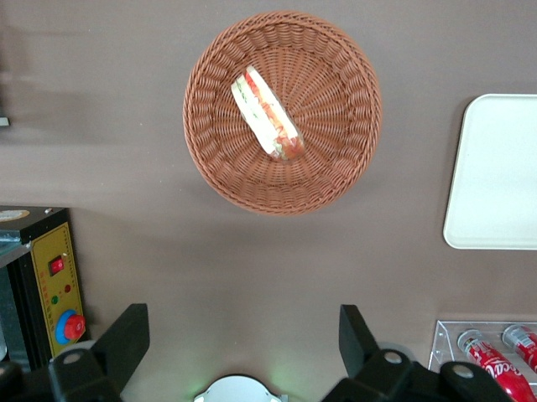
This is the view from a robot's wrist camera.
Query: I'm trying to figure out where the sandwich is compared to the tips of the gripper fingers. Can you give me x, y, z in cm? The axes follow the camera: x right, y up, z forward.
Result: (0.7, 17.4, 27.3)
